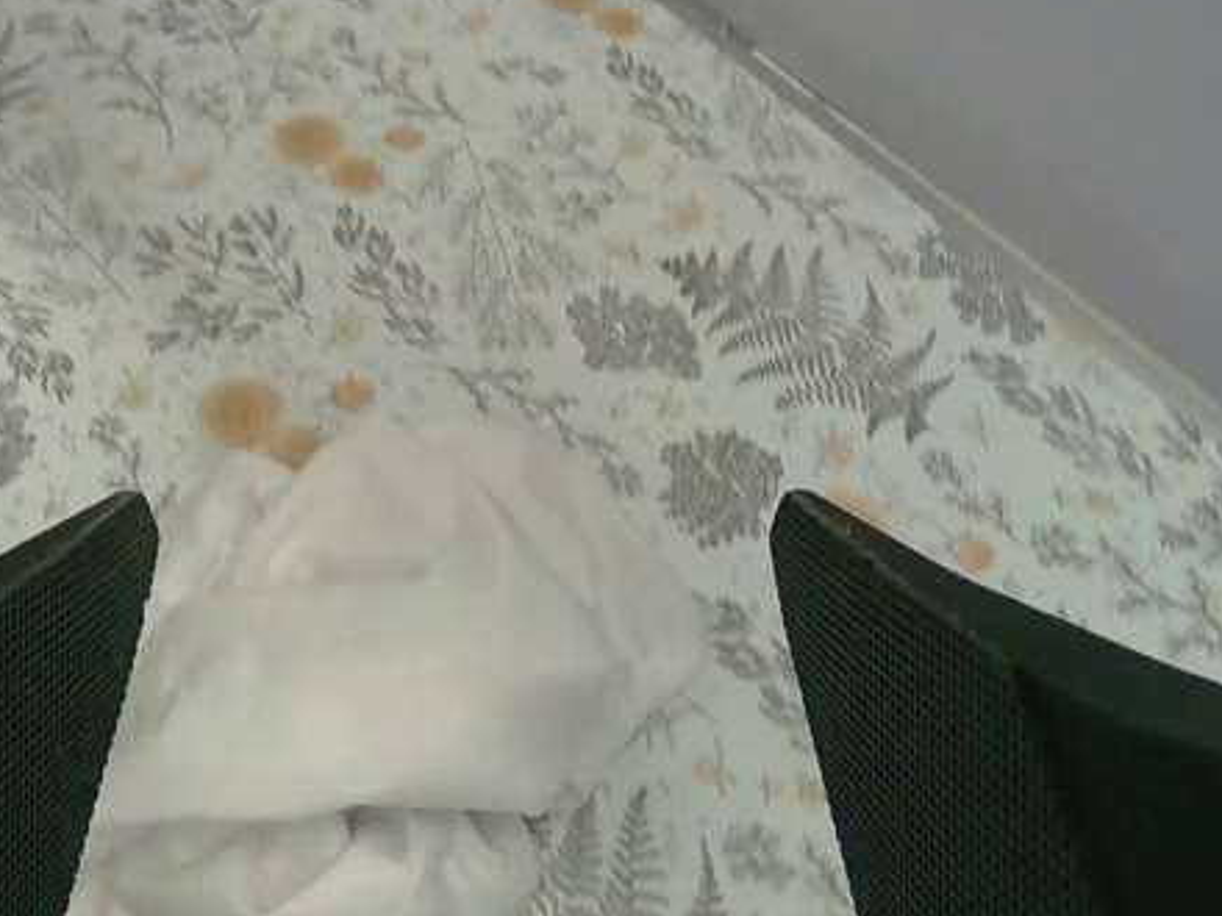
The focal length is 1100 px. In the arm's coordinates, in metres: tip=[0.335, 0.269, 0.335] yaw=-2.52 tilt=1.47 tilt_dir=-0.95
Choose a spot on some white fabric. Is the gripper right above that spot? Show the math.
White fabric: pixel (409, 639)
Spot straight below the gripper: (464, 895)
Error right in the image ≈ -0.021 m
Error up in the image ≈ 0.079 m
Image right, in the arm's axes = (cos(yaw), sin(yaw)) = (cos(-2.52), sin(-2.52)) = (-0.813, -0.582)
Image up, in the arm's axes = (-sin(yaw), cos(yaw)) = (0.582, -0.813)
Move = error right × image right + error up × image up = -0.021 × (-0.813, -0.582) + 0.079 × (0.582, -0.813) = (0.063, -0.052) m
New position = tip + move = (0.335, 0.269) + (0.063, -0.052) = (0.398, 0.217) m
Length of the move = √(0.063² + (-0.052)²) = 0.082 m
Lined up (within 0.02 m)? 0.082 ≥ 0.02, so no
